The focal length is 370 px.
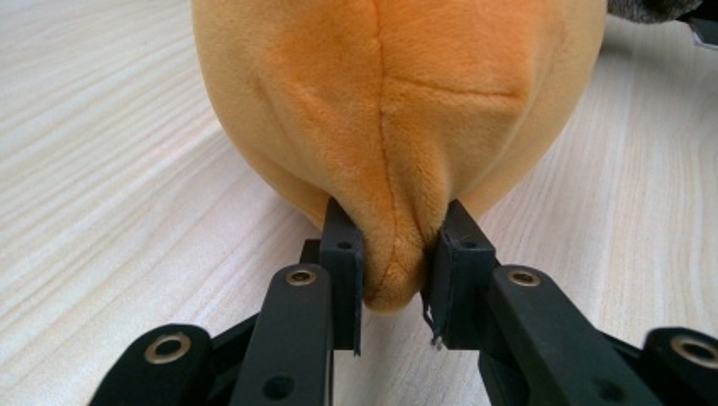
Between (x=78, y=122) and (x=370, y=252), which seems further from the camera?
(x=78, y=122)

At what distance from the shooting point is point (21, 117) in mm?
175

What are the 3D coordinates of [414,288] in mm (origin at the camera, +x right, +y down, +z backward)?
(13, 20, -88)

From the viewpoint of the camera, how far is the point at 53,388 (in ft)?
0.34

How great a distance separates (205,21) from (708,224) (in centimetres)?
21.0

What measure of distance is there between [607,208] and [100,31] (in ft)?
1.00

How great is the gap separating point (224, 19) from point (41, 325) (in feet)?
0.36

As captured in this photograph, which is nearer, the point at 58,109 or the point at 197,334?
the point at 197,334

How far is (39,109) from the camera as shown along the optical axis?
17.9 centimetres

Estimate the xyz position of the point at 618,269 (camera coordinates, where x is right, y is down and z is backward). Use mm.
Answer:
(101, 26, -142)

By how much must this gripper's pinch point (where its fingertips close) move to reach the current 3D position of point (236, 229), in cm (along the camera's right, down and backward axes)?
(-5.7, 0.3, -2.8)

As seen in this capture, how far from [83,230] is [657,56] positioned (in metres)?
0.36

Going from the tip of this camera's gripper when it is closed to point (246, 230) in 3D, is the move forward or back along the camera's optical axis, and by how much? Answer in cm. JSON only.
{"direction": "forward", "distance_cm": 2.8}

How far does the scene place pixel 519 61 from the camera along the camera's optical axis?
0.07m

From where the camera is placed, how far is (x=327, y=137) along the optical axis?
0.253 ft

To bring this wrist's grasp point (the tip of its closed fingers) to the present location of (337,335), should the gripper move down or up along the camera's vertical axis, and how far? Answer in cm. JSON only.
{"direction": "down", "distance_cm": 2.2}

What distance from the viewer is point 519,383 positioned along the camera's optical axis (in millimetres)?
66

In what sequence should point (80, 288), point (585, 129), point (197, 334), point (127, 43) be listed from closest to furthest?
1. point (197, 334)
2. point (80, 288)
3. point (585, 129)
4. point (127, 43)

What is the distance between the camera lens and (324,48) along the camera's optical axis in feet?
0.23

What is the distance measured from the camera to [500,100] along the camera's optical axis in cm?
7.2

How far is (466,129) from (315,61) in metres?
0.03

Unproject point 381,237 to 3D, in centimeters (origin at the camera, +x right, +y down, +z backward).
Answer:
(0.5, 0.8, -8.3)

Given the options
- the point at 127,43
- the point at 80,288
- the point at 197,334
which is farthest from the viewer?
the point at 127,43

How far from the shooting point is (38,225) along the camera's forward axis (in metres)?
0.14

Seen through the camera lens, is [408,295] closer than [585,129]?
Yes

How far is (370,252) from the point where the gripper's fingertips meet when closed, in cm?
3.0

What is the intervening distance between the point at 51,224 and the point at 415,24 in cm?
15.0
